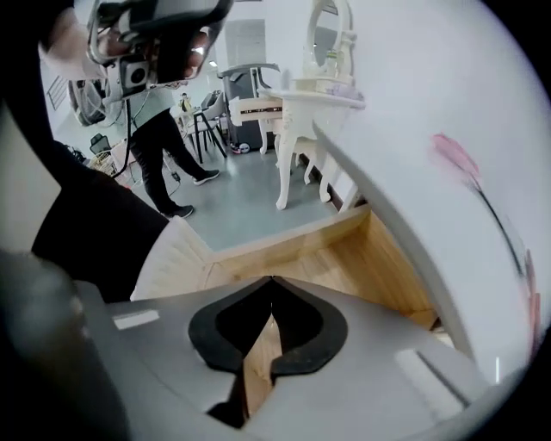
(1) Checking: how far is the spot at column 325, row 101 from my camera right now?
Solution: 47.9 centimeters
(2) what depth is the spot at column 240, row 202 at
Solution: 110.6 centimeters
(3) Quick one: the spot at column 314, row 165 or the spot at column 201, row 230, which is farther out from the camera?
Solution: the spot at column 314, row 165
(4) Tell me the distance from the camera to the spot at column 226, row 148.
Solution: 180.9 centimeters
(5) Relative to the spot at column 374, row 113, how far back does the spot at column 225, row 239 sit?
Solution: 43.1 centimeters
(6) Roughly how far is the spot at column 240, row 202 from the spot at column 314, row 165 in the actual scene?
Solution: 83.3 centimeters
